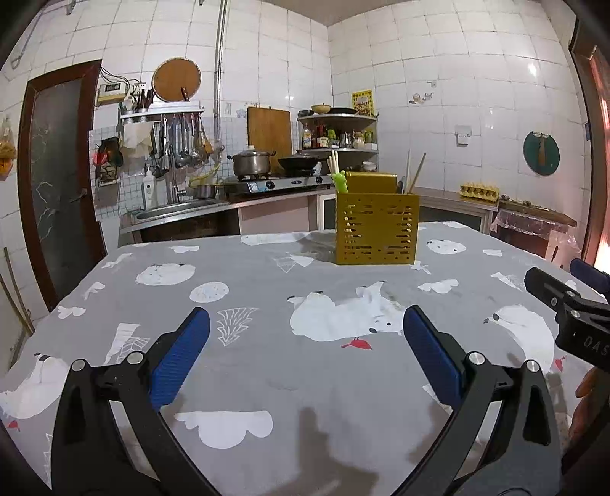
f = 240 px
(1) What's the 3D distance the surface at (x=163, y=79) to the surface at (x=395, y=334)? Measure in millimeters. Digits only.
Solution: 1845
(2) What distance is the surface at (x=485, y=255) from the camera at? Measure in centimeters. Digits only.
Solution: 43
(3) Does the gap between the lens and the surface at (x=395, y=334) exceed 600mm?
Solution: no
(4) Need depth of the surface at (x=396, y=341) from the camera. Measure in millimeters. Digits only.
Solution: 226
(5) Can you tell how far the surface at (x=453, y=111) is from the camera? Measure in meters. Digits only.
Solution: 1.42
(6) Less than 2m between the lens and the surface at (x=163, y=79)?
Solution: yes
